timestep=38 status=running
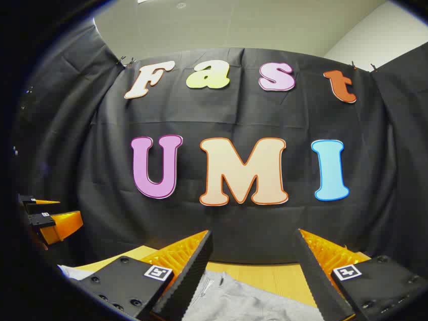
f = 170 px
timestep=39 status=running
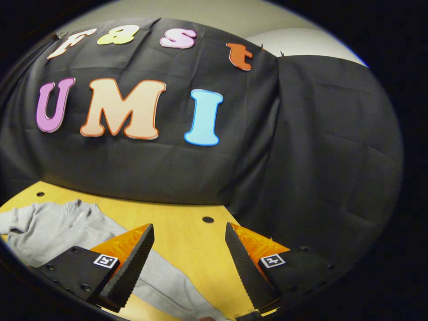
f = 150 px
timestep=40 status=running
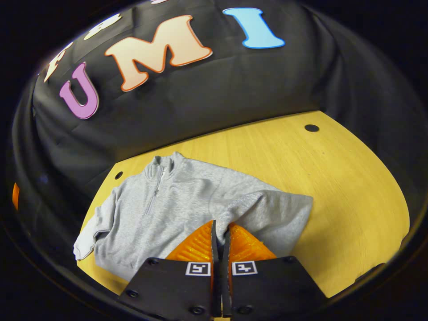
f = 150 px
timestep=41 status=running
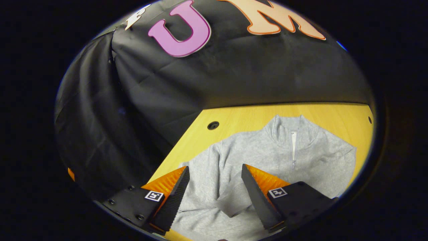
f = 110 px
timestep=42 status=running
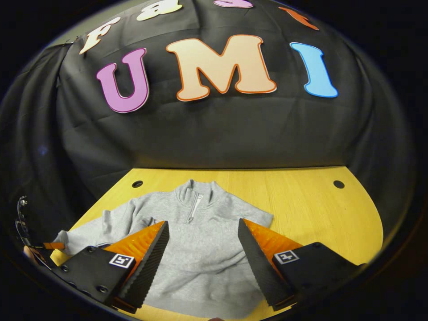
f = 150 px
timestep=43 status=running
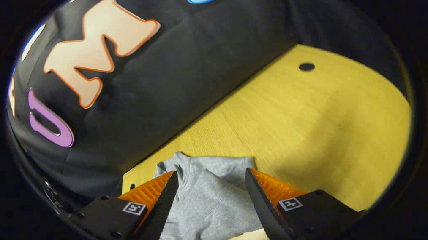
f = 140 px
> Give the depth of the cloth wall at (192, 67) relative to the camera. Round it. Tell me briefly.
Looks like 38 centimeters.
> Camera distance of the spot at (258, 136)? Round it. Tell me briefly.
Its depth is about 31 centimeters.
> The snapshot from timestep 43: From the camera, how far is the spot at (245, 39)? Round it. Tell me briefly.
36 centimeters.
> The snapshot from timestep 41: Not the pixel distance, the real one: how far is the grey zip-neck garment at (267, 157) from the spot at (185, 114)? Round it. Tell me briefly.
About 49 centimeters, straight-line.
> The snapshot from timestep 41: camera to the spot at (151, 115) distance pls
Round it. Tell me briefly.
Estimated at 58 centimeters.
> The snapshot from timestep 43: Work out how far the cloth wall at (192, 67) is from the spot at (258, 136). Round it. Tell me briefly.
I get 29 centimeters.
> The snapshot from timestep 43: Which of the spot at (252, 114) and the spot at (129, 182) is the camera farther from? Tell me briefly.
It's the spot at (129, 182).
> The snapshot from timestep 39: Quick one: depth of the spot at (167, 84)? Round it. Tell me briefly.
Looks like 58 centimeters.
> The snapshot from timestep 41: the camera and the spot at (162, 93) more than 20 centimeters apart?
yes
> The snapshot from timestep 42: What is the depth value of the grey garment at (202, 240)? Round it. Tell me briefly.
Depth: 28 centimeters.
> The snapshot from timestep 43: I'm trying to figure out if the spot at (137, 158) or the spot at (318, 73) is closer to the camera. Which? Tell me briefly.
The spot at (318, 73), by the look of it.
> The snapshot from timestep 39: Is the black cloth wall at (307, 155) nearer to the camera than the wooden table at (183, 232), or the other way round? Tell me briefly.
The wooden table sits closer.
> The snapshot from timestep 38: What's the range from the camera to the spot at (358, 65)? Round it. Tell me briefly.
Around 84 centimeters.
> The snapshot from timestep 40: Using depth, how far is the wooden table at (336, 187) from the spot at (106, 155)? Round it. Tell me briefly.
Roughly 100 centimeters in a straight line.
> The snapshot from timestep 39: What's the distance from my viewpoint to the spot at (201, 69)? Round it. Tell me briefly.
64 centimeters, roughly.
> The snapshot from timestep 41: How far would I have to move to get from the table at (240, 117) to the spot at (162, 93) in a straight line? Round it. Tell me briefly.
About 41 centimeters apart.
